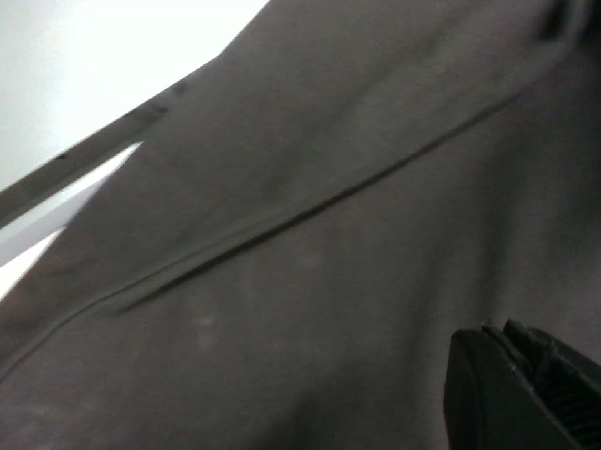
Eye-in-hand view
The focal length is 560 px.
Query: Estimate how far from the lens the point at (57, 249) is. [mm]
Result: Approximately 184mm.
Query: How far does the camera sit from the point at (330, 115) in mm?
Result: Close to 208mm.
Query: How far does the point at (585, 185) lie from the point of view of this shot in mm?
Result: Roughly 222mm from the viewpoint.
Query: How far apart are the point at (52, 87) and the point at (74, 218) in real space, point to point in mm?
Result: Approximately 46mm.
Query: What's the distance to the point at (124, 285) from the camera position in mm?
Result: Roughly 187mm.
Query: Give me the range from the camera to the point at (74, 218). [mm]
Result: Around 187mm.
